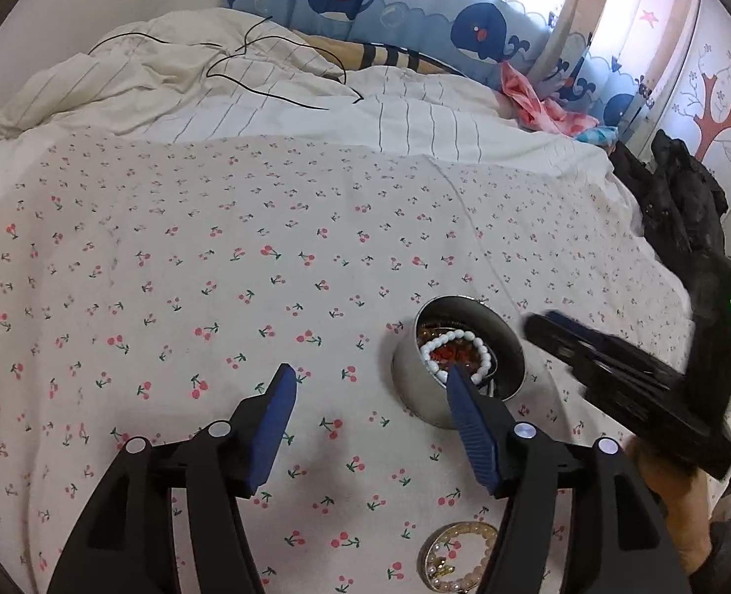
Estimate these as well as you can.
[request] Who's closer to the camera, the spot at (345, 537) or the spot at (207, 110)?
[A] the spot at (345, 537)
[B] the spot at (207, 110)
[reply] A
[request] please estimate depth for the spot at (518, 200)
[A] 684 millimetres
[B] 439 millimetres
[C] 1065 millimetres
[reply] B
[request] Has the spot at (202, 301) got more than 100 millimetres of space between it and the camera?
[A] Yes
[B] No
[reply] A
[request] Give an estimate of the distance between the spot at (207, 110) and the spot at (325, 367).
[A] 886 millimetres
[B] 1524 millimetres
[C] 515 millimetres
[reply] C
